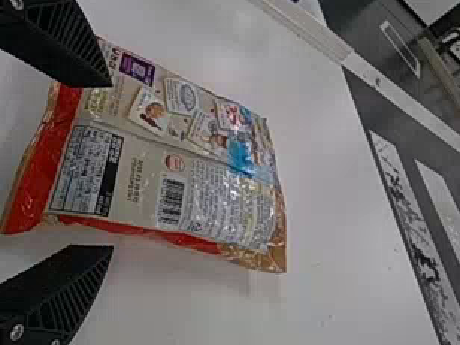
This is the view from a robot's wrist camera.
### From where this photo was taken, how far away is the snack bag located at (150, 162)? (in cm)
23.5 centimeters

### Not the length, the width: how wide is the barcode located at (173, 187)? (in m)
0.017 meters

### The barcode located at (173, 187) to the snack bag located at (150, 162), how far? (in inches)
1.0 inches

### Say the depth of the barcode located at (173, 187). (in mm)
234 millimeters

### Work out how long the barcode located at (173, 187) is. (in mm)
35 millimeters

